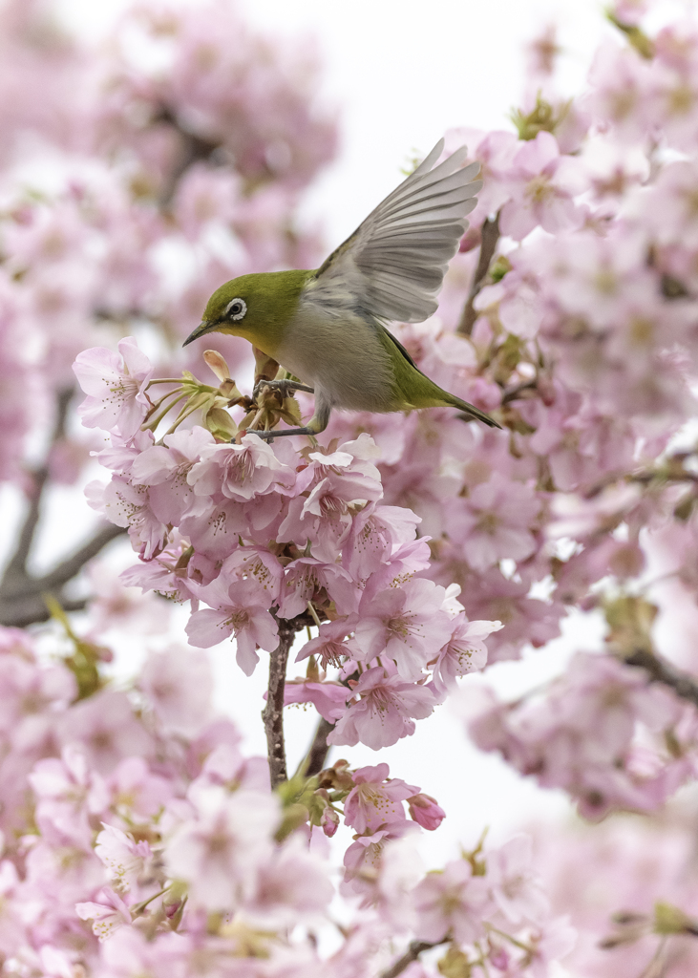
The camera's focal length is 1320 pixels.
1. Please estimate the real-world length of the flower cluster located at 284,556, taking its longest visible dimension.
A ruler laid along the flower cluster located at 284,556 would read about 14.9 centimetres.
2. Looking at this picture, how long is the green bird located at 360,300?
From one end to the other, the green bird located at 360,300 is roughly 11.8 centimetres.
